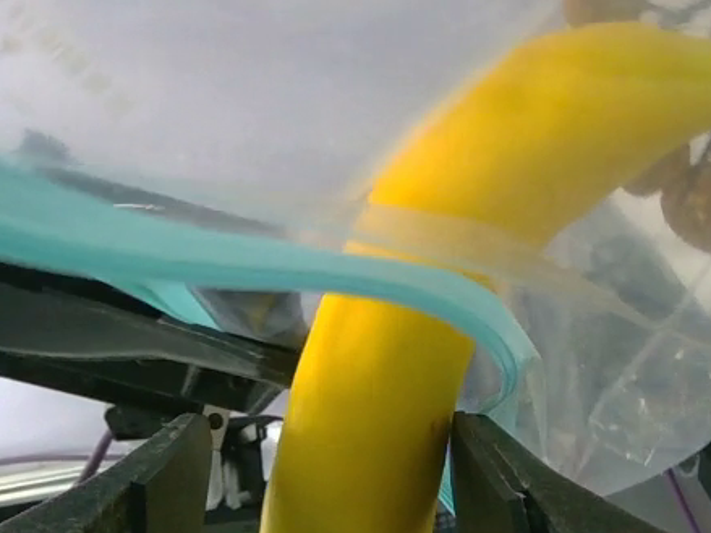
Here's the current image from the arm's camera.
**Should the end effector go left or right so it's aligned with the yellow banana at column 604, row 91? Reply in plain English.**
With the gripper as reference, the yellow banana at column 604, row 91 sits to the right.

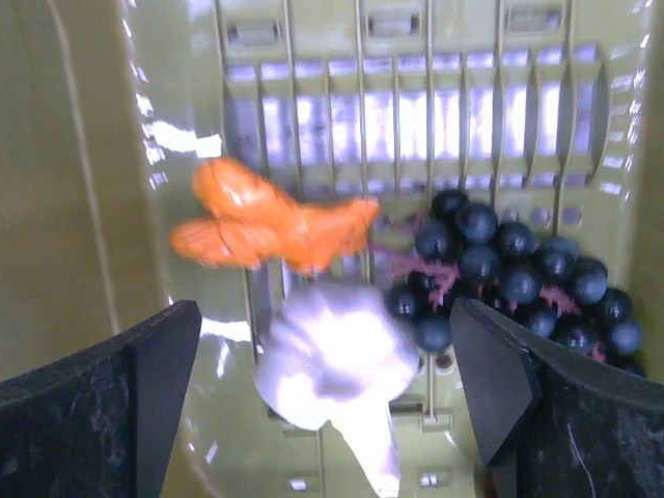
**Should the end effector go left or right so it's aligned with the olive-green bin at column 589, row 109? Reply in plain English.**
With the gripper as reference, the olive-green bin sits to the right.

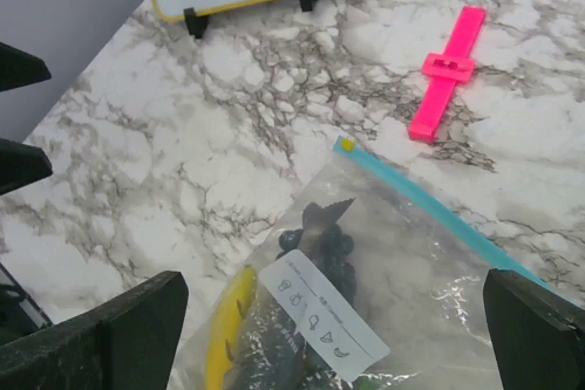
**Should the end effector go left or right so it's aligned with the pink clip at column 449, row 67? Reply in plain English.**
With the gripper as reference, the pink clip at column 449, row 67 sits to the right.

